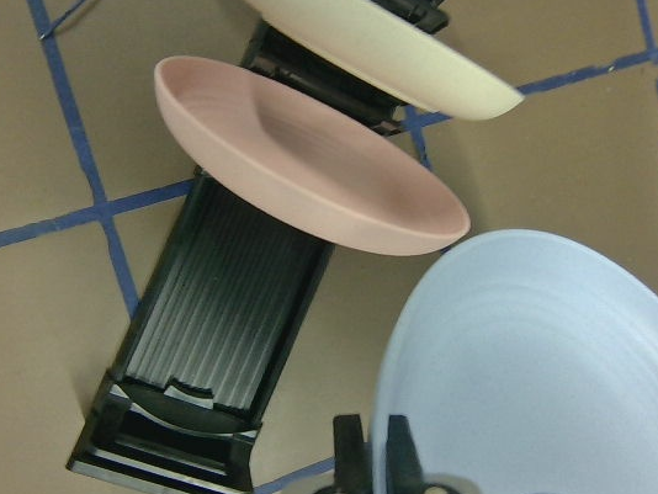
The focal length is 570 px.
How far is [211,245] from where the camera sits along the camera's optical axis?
39.7 cm

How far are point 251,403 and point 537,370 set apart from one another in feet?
0.821

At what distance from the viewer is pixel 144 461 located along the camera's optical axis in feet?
1.133

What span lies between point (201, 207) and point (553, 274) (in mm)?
254

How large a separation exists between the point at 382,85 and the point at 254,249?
16.5 cm

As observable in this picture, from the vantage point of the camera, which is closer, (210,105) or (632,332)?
(632,332)

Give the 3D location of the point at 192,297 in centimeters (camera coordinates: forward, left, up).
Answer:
(39.6, 9.4, -3.5)

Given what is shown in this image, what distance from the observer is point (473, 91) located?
0.275m

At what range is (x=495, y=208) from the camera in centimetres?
47.6

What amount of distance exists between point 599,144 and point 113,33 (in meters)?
0.402

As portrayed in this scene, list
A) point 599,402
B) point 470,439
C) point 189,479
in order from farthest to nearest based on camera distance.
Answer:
point 189,479, point 599,402, point 470,439

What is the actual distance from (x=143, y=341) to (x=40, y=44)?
8.23 inches

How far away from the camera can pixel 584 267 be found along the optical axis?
20.7 centimetres

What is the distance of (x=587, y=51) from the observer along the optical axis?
491 millimetres

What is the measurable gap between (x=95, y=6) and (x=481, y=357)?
345 millimetres

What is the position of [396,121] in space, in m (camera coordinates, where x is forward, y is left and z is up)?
(0.413, -0.048, 0.091)

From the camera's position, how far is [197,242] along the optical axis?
39.5cm

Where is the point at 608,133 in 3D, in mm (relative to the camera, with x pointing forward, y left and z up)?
(501, -244, 99)

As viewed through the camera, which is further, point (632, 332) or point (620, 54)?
point (620, 54)

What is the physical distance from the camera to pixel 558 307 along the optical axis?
209 mm

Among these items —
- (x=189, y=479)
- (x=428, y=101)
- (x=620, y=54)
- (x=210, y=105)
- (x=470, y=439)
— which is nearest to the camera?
(x=470, y=439)

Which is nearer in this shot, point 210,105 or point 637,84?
point 210,105

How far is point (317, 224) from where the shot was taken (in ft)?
0.821
